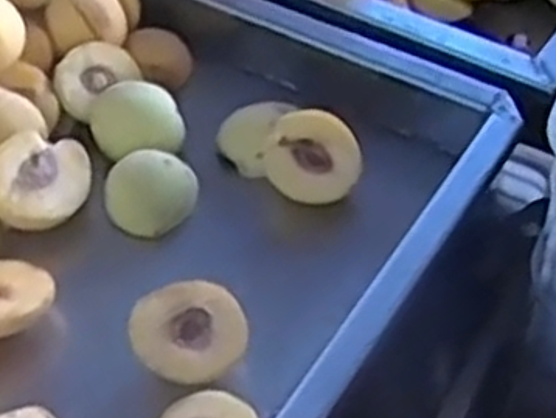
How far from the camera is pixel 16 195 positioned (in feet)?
2.151

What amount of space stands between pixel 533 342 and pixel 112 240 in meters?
0.278

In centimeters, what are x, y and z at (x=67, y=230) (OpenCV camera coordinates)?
(-13.8, 1.4, 68.7)

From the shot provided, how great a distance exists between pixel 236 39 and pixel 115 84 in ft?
0.347

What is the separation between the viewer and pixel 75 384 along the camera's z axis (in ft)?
2.137

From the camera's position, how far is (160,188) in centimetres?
66.9

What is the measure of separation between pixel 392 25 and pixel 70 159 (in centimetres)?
24.4

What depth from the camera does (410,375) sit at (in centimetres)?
71.4

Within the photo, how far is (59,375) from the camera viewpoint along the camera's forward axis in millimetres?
651

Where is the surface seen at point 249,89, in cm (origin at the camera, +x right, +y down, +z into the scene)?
(-2.2, -9.1, 78.1)

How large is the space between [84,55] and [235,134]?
12.6 centimetres

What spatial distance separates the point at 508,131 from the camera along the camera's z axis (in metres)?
0.653

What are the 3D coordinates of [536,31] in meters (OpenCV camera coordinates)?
(0.208, -0.142, 0.816)

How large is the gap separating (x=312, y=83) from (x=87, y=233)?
199mm

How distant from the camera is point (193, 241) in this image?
68.0 cm

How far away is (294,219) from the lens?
2.264 ft

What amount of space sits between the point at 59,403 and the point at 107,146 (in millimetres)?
174

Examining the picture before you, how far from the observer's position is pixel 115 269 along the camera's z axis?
679 millimetres
